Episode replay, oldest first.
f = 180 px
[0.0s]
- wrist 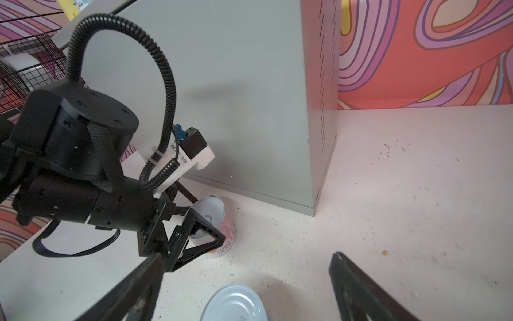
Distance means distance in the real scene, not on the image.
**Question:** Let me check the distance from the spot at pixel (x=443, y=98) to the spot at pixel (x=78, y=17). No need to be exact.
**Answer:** 78 cm

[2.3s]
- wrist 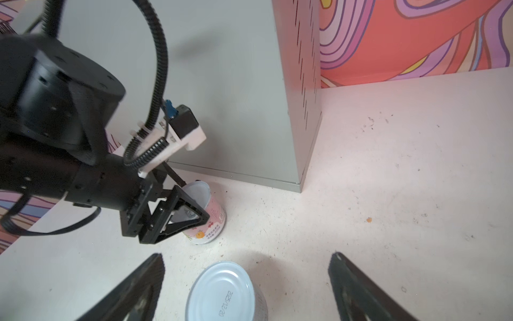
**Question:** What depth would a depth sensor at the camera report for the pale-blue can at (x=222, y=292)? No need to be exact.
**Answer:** 19 cm

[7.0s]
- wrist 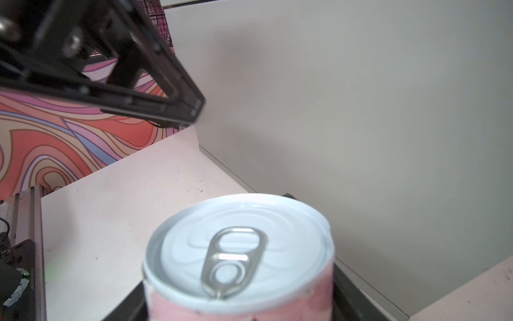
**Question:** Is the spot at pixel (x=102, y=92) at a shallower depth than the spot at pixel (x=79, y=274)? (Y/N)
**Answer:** Y

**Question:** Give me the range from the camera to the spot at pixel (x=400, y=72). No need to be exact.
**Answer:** 13 cm

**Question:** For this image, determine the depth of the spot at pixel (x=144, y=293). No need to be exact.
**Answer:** 7 cm

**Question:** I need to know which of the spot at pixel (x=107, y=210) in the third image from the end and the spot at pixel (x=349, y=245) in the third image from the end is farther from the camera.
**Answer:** the spot at pixel (x=349, y=245) in the third image from the end

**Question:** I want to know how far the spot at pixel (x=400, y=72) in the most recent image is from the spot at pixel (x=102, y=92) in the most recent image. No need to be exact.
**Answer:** 19 cm

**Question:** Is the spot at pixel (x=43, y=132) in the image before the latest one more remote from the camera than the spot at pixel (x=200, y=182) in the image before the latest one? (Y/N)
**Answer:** N

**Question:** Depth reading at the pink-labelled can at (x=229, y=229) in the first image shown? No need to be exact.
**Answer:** 30 cm

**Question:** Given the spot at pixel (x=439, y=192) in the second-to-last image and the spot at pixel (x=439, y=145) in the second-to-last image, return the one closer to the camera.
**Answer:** the spot at pixel (x=439, y=192) in the second-to-last image

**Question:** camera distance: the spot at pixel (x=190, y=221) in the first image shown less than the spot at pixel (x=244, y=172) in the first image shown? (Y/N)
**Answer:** Y

